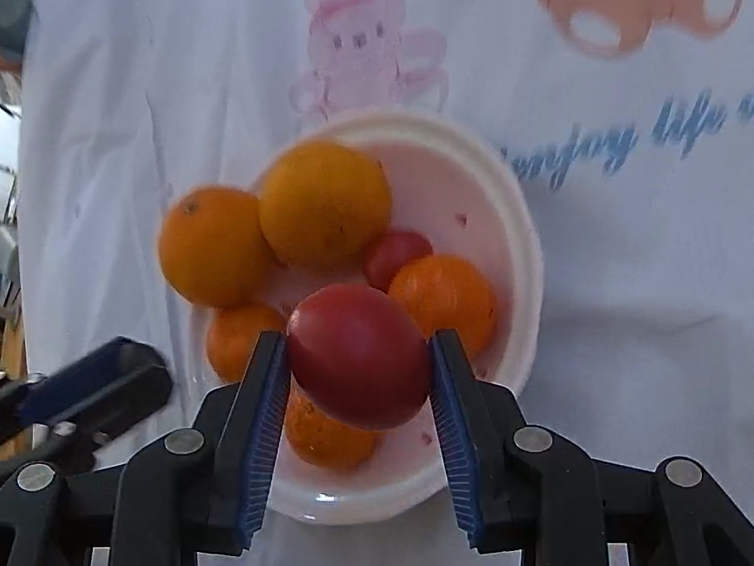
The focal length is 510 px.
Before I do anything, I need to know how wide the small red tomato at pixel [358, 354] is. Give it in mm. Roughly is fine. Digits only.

37

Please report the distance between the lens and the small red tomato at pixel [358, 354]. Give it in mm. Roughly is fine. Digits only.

107

